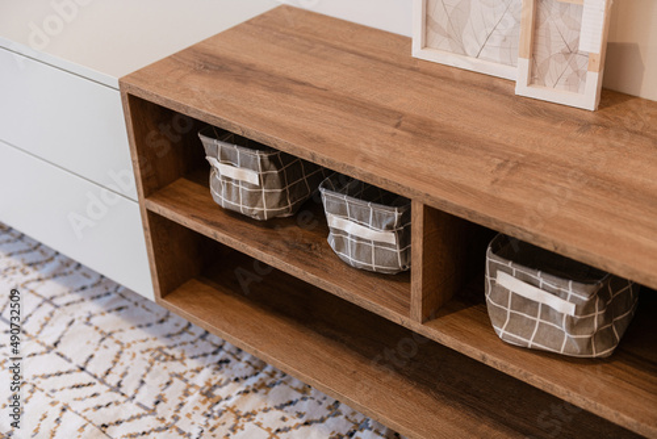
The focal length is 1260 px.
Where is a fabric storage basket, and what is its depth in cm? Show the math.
Location: (555, 301)
Edges: (486, 274), (626, 327)
Size in the image = √((626 - 486)² + (327 - 274)²) = 150 px
Physical size ≈ 19.6 cm
Distance from the camera = focal length · physical size / size in the image = 1260 · 19.6 / 150 = 164.6 cm
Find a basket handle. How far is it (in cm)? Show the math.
Location: (535, 293)
Edges: (497, 276), (574, 312)
Size in the image = √((574 - 497)² + (312 - 276)²) = 85 px
Physical size ≈ 11.1 cm
Distance from the camera = focal length · physical size / size in the image = 1260 · 11.1 / 85 = 164.5 cm
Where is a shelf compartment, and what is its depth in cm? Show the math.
Location: (283, 245)
Edges: (159, 189), (409, 302)
Size in the image = √((409 - 159)² + (302 - 189)²) = 274 px
Physical size ≈ 41.5 cm
Distance from the camera = focal length · physical size / size in the image = 1260 · 41.5 / 274 = 190.8 cm
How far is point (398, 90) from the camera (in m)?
1.842
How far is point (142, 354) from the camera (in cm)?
221.0
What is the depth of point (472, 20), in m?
1.853
